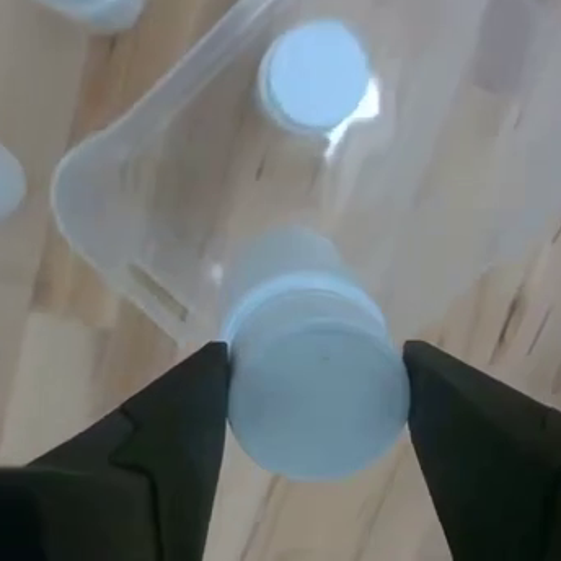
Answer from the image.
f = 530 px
Input: Distance of the cap at x=313, y=82 from the gripper fingertips? Answer in a sentence.
Output: The straight-line distance between the gripper tips and the cap at x=313, y=82 is 4.5in.
